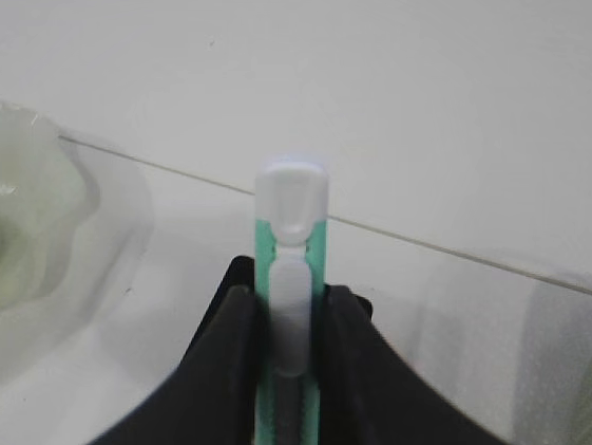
Give me the range from the camera to the green utility knife @ (290, 214). (Unit: m) around 0.106 m
Quick one: how much further out is the surface at (350, 5) than the surface at (113, 163) in m? around 0.151 m
quick check: the surface at (106, 368) or the surface at (148, 212) closer to cam? the surface at (106, 368)
